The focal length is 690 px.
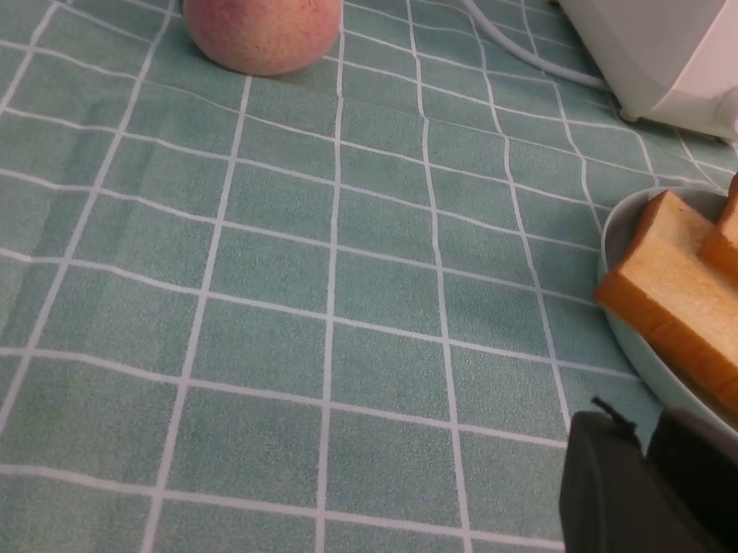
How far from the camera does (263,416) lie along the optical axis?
0.705 feet

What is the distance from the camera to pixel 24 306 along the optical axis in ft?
0.685

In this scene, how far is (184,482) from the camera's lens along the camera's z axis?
0.191 metres

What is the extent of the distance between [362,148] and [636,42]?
199 mm

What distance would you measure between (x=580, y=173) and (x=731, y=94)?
109 millimetres

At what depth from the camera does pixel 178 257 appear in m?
0.245

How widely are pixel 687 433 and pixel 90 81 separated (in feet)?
0.887

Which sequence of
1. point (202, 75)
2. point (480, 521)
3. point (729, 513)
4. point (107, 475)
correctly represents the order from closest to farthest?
1. point (729, 513)
2. point (107, 475)
3. point (480, 521)
4. point (202, 75)

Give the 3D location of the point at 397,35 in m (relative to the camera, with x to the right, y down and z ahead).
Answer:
(0.017, -0.149, 0.432)

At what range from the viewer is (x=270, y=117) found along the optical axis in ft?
1.061

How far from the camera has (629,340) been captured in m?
0.288

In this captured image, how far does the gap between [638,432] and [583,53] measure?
30.5 cm

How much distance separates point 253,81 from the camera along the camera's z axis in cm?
33.7

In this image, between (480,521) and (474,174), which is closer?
(480,521)

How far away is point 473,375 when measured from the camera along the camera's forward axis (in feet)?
0.861

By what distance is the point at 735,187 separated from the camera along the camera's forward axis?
13.79 inches

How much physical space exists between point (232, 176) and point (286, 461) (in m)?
0.128

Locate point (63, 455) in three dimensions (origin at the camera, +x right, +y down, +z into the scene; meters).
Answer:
(-0.081, 0.047, 0.183)

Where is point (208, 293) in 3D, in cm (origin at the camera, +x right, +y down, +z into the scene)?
(-5.5, 0.6, 23.9)

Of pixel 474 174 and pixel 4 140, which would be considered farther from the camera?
pixel 474 174

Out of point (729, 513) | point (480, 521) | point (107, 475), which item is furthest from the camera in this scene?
point (480, 521)

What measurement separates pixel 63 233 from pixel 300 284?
8.3cm

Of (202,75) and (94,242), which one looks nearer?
(94,242)
